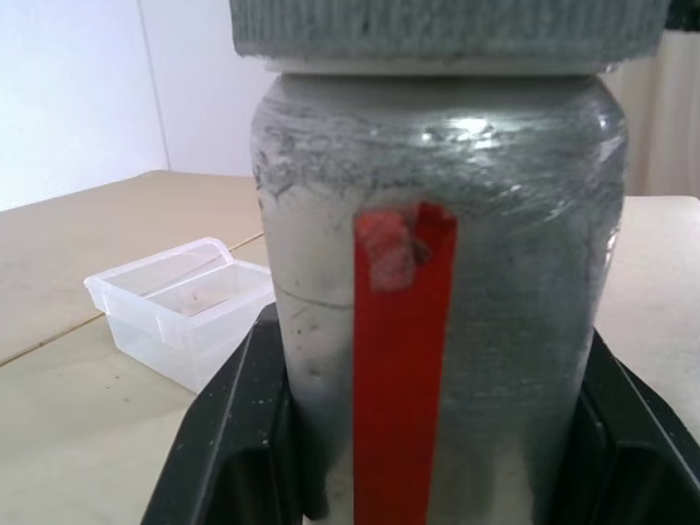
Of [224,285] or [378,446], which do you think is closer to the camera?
[378,446]

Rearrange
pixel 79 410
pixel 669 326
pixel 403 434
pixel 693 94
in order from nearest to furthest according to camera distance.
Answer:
pixel 403 434 → pixel 79 410 → pixel 669 326 → pixel 693 94

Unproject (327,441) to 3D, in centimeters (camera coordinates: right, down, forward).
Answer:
(-0.3, 2.4, 6.4)

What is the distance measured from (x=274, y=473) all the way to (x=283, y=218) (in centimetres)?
3.1

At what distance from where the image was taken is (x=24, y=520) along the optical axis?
6.94 inches

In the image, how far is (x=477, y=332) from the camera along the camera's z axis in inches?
2.18

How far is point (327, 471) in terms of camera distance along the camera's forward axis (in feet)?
0.217

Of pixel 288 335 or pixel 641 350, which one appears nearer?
pixel 288 335

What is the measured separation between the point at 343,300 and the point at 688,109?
101.1 cm

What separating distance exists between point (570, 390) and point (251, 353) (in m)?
0.044

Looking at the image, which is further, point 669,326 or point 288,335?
point 669,326

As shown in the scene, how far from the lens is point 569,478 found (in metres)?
0.066

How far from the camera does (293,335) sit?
62 millimetres

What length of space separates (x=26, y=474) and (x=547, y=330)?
0.738 feet

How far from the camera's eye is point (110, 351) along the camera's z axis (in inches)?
11.62

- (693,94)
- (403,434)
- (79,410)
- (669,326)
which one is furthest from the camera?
(693,94)

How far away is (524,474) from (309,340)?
0.110 ft

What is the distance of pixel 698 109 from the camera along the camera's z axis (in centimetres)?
83.0

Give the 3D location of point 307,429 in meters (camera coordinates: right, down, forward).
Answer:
(-0.006, 0.022, 0.066)

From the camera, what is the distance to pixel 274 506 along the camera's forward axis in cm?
6.1

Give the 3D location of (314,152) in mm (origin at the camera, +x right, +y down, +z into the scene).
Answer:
(-4, -13, 58)

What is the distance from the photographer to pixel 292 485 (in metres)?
0.065

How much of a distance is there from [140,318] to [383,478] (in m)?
0.223
